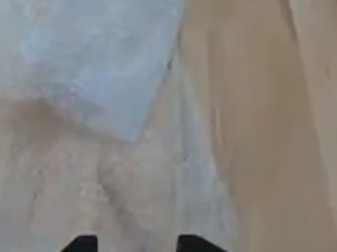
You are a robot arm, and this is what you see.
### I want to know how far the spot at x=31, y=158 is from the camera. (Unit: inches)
12.2

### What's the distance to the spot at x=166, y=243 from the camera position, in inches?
11.4

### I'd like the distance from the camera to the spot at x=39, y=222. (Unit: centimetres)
28.4

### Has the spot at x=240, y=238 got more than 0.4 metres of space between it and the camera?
no

